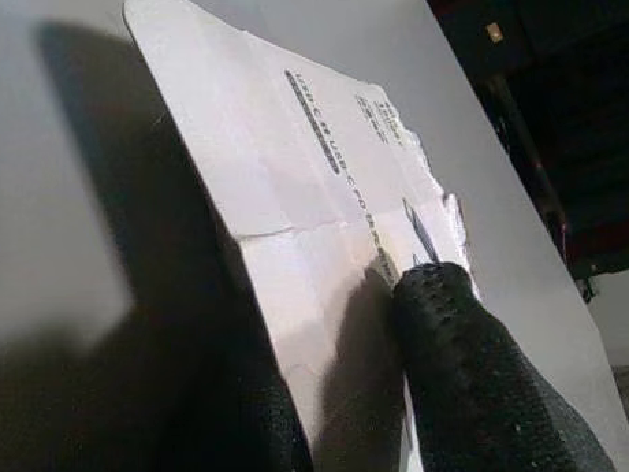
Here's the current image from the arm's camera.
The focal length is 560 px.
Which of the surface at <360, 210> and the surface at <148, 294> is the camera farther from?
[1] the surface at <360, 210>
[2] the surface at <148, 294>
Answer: 1
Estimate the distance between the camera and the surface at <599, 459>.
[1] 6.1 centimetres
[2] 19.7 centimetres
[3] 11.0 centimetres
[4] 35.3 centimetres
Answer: 1
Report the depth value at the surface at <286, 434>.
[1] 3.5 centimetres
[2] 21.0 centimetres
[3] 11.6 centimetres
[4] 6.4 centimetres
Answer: 4
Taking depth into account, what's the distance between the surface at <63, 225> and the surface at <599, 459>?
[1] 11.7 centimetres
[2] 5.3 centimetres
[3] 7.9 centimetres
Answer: 3
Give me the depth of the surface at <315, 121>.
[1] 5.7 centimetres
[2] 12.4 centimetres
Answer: 2
